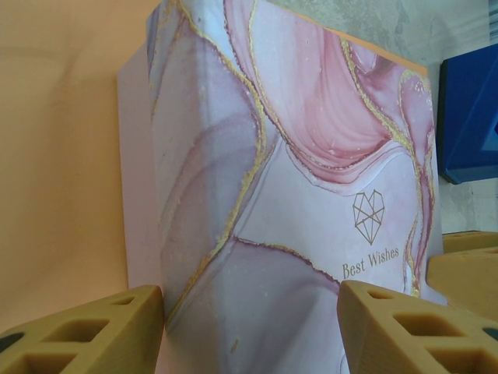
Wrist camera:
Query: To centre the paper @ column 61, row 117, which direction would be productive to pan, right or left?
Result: left
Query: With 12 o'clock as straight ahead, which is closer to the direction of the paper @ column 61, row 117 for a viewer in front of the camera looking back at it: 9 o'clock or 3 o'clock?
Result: 3 o'clock
